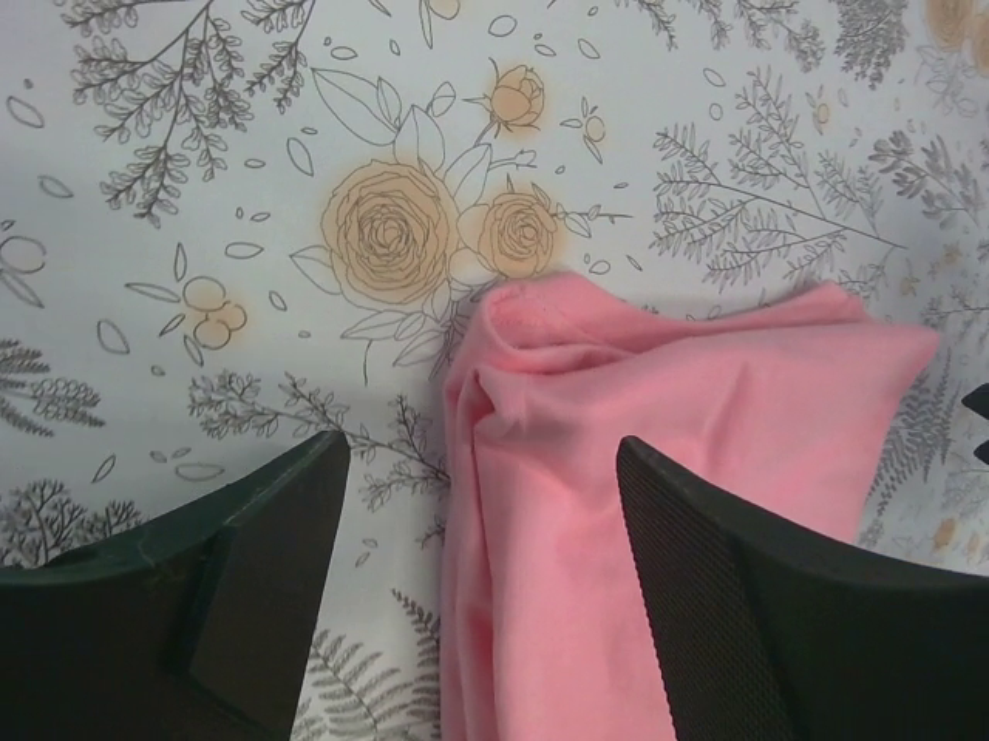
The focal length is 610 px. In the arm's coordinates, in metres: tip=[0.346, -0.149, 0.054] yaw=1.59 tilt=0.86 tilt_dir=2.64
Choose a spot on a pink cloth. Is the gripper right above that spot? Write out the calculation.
Pink cloth: at (665, 402)
Going straight down, the gripper lands at: (415, 419)
Error right in the image ~ 0.068 m
Error up in the image ~ 0.005 m
Image right, in the arm's axes = (cos(yaw), sin(yaw)) = (cos(1.59), sin(1.59)) = (-0.019, 1.000)
Image up, in the arm's axes = (-sin(yaw), cos(yaw)) = (-1.000, -0.019)
Move = error right * image right + error up * image up = 0.068 * (-0.019, 1.000) + 0.005 * (-1.000, -0.019) = (-0.006, 0.068) m
New position = tip + move = (0.346, -0.149) + (-0.006, 0.068) = (0.340, -0.081) m
Length of the move = sqrt((-0.006)**2 + 0.068**2) = 0.068 m
Lined up (within 0.02 m)? 0.068 >= 0.02, so no
